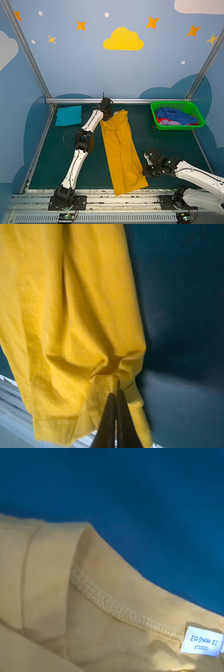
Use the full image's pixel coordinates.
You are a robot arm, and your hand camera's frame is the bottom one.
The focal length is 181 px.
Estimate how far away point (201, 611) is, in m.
0.132
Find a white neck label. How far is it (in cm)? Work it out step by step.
Location: (204, 642)
Endpoints: (202, 654), (208, 629)
Apparent size = sqrt((208 - 202)^2 + (654 - 629)^2) = 26 px
Physical size: about 1.9 cm
Distance from the camera = focal length * physical size / apparent size = 181 * 1.9 / 26 = 13.2 cm
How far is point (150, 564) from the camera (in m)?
0.106
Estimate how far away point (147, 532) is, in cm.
10.1
